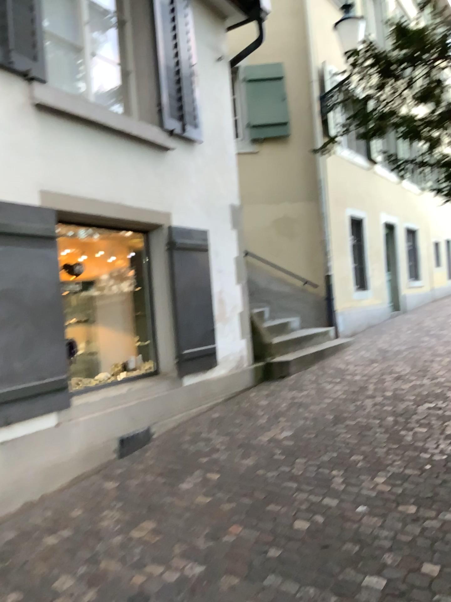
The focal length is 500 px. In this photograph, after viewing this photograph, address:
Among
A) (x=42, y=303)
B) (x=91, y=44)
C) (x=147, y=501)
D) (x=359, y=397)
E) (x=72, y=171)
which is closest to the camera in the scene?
(x=147, y=501)

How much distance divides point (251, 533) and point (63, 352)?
1.81m

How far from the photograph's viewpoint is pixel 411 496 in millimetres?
3021

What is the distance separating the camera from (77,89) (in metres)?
4.35

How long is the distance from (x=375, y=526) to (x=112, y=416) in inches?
85.2

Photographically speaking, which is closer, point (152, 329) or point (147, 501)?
point (147, 501)

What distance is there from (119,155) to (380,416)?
3209mm

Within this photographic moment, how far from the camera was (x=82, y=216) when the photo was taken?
13.3 feet

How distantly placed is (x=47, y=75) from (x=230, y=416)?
3.42m

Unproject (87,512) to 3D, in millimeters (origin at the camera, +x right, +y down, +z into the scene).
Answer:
(-861, 1364, 3150)

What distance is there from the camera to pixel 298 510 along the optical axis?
2947mm

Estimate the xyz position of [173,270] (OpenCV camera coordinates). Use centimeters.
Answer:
(-49, -23, 488)

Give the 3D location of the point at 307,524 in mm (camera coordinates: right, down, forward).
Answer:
(461, 1274, 2791)

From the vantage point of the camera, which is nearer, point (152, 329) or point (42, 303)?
point (42, 303)

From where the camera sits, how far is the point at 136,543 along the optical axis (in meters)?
2.76

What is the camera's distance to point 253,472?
11.6 ft

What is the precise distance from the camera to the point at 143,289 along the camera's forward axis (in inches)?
190

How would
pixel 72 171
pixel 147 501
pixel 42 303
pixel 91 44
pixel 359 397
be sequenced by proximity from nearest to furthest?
pixel 147 501, pixel 42 303, pixel 72 171, pixel 91 44, pixel 359 397

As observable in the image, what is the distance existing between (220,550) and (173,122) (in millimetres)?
3811

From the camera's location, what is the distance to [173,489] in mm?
3371

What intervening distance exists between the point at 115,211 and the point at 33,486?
221 centimetres

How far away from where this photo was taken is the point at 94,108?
4.04 metres
